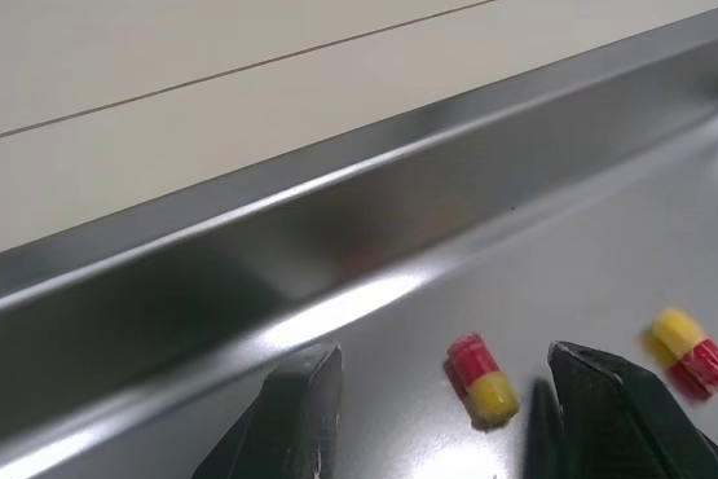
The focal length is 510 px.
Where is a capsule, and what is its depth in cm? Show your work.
Location: (490, 400)
Edge pixels: (456, 341), (503, 422)
Apparent size = √((503 - 456)² + (422 - 341)²) = 94 px
Real size ≈ 1.9 cm
Distance from the camera = focal length · real size / apparent size = 510 · 1.9 / 94 = 10.3 cm
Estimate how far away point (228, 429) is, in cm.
9.5
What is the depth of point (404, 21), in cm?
17.8
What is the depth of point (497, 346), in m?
0.110
